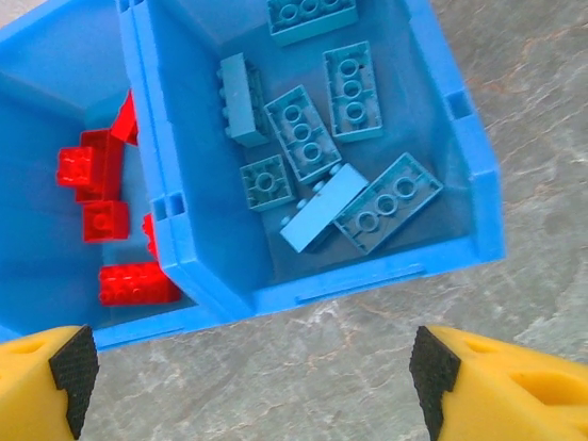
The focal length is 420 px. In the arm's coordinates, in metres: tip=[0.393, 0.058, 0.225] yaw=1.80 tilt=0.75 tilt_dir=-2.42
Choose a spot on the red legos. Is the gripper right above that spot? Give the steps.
Red legos: pixel (103, 202)
Where the gripper would land: (377, 295)
Gap right in the picture ≈ -0.209 m
Gap up in the picture ≈ 0.070 m
Picture right, in the arm's axes = (cos(yaw), sin(yaw)) = (cos(1.80), sin(1.80)) = (-0.227, 0.974)
Picture up, in the arm's axes = (-sin(yaw), cos(yaw)) = (-0.974, -0.227)
Move = gap right × picture right + gap up × picture up = -0.209 × (-0.227, 0.974) + 0.070 × (-0.974, -0.227) = (-0.021, -0.219) m
Goal = tip + move = (0.393, 0.058) + (-0.021, -0.219) = (0.372, -0.161) m
Length of the move = √((-0.021)² + (-0.219)²) = 0.220 m
Lined up (within 0.02 m)? 0.220 ≥ 0.02, so no
